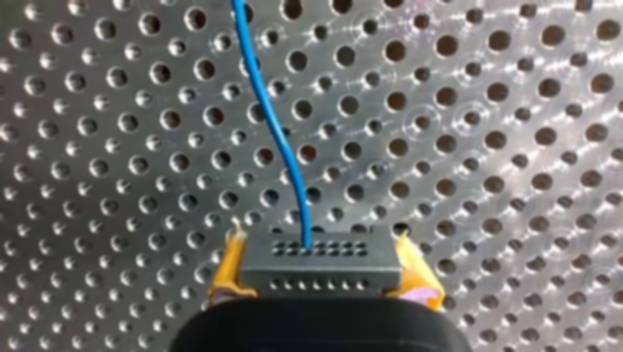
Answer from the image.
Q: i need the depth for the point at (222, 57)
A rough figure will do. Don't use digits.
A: one hundred eighty-seven millimetres
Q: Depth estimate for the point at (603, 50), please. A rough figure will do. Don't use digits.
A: one hundred seventy-two millimetres
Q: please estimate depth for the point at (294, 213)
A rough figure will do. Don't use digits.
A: two hundred thirteen millimetres
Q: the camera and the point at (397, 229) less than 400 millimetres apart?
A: yep
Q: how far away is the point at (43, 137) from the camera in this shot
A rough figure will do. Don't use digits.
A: two hundred nine millimetres
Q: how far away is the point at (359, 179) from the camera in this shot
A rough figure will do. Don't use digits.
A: two hundred millimetres
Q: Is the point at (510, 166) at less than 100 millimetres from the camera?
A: nope
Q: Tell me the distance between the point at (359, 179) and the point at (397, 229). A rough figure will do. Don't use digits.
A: thirty-four millimetres
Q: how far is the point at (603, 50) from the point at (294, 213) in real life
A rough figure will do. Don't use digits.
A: one hundred forty-four millimetres
